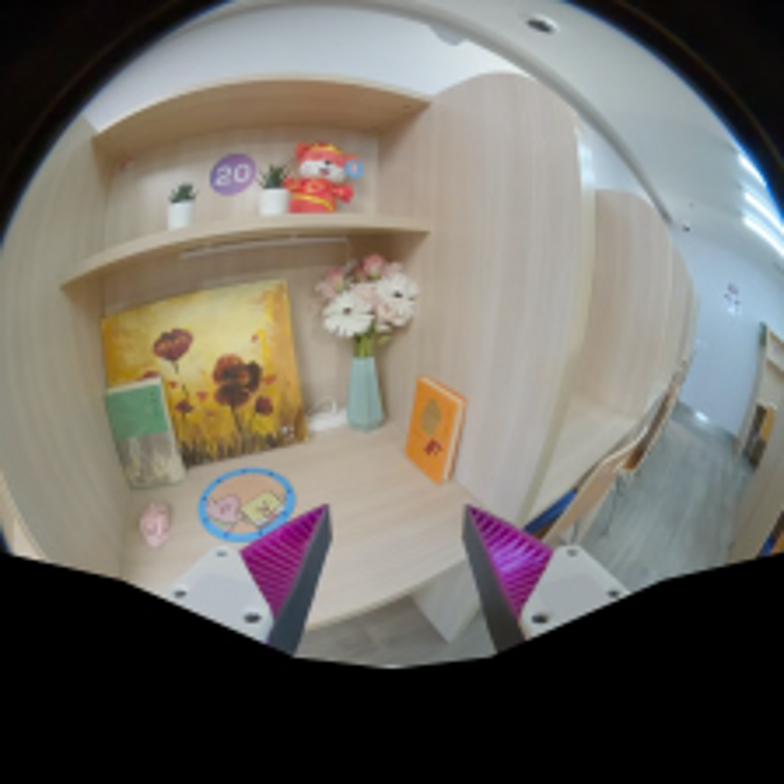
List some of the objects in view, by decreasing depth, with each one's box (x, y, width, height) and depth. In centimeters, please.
- white power strip: [308, 410, 38, 24]; 82.8 cm
- light blue vase: [346, 357, 39, 73]; 76.1 cm
- wooden chair: [542, 430, 106, 116]; 64.0 cm
- white and pink flower: [315, 252, 105, 105]; 63.4 cm
- yellow flower painting: [102, 280, 206, 186]; 61.6 cm
- orange book: [406, 378, 60, 105]; 60.9 cm
- red plush toy: [284, 144, 70, 70]; 53.3 cm
- blue round plate: [200, 469, 94, 73]; 53.2 cm
- purple round sign: [210, 154, 46, 42]; 50.3 cm
- green book: [105, 378, 81, 112]; 49.3 cm
- small potted plant: [259, 164, 31, 53]; 41.8 cm
- pink toy: [140, 504, 32, 42]; 40.2 cm
- small potted plant: [168, 182, 28, 46]; 35.7 cm

